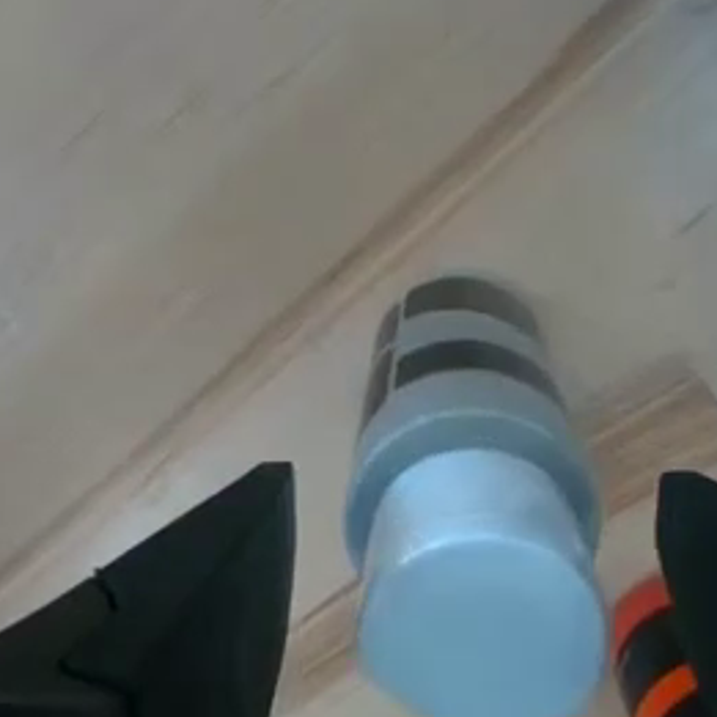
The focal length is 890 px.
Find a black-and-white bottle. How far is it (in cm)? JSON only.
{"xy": [468, 506], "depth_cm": 9.4}
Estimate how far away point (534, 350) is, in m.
0.143
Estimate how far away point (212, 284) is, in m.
0.185
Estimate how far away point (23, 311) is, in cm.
18.9
